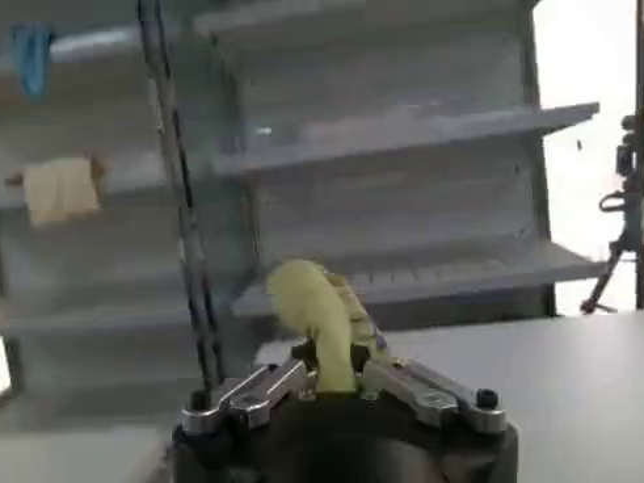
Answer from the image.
Query: From the spot at pixel [635, 408], how far is the spot at pixel [384, 284]? Give it in feet. Answer in JSON.
Result: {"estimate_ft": 2.3}
Query: So how far away from us is the spot at pixel [384, 284] in this picture? Give it in feet. Answer in JSON.
Result: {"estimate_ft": 3.6}
Query: Check whether the distance from the camera to the spot at pixel [104, 89] exceeds 2.2 feet. Answer in JSON.
Result: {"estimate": true}
Query: How far into the scene is the spot at pixel [635, 408], counting from the camera? Give it in feet. Answer in JSON.
Result: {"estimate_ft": 1.3}
Query: Does the spot at pixel [235, 253] appear deeper in the image than the spot at pixel [281, 160]? Answer in JSON.
Result: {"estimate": true}
Query: How far away does the spot at pixel [332, 72] sit from the point where this was shot? Give it in feet. Answer in JSON.
Result: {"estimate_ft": 4.5}
Query: what is distance between the spot at pixel [332, 72] and the spot at pixel [104, 89]
Give it in feet. Answer in JSON.
Result: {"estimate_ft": 2.4}
Query: Let me know the depth of the spot at pixel [395, 183]. Give it in feet. Answer in JSON.
Result: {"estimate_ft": 4.5}
